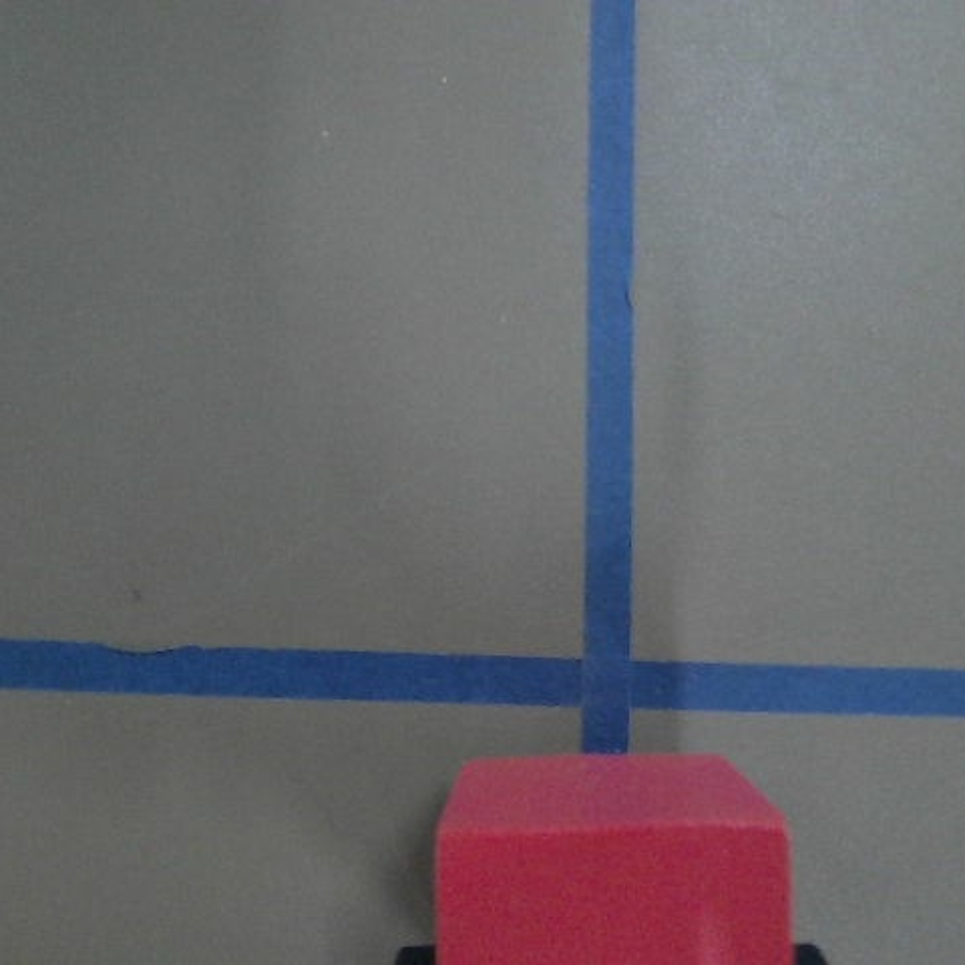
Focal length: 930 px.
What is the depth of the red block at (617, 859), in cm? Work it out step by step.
Actual span ≈ 5.2 cm
Edge pixels: (437, 859), (789, 859)
Span in the image = 789 - 437 = 352 px
Depth = focal length × actual span / span in the image = 930 × 5.2 / 352 = 13.7 cm
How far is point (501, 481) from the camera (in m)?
0.197
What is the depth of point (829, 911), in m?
0.193
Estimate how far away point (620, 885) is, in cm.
13.5
